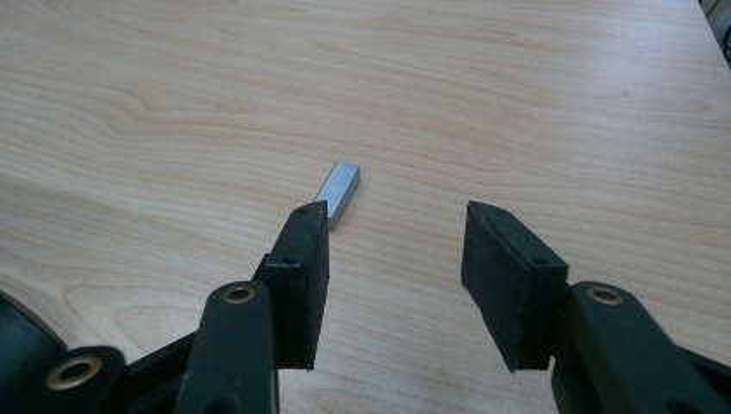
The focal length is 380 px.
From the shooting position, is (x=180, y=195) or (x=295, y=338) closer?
(x=295, y=338)

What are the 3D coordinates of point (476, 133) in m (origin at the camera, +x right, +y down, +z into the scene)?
(0.064, -0.042, 0.214)

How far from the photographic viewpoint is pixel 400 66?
0.262 m

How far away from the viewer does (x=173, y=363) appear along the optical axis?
2.52 inches

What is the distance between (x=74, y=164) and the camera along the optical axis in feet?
0.689

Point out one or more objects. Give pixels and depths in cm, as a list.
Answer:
- bar (340, 194): 17.6 cm

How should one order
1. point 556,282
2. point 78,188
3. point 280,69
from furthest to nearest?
point 280,69, point 78,188, point 556,282

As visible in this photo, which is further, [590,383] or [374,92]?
[374,92]

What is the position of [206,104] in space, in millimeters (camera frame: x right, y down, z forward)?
(-103, -66, 242)

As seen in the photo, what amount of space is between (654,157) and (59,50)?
0.419 m

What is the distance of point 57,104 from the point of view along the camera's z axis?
0.248 m

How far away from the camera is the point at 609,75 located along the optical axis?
0.815 feet

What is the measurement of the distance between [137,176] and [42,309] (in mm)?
76

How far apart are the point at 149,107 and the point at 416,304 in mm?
212

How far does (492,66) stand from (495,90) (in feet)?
0.098

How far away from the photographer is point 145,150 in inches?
8.46

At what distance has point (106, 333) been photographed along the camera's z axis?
0.479 ft

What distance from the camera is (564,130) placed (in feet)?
0.701
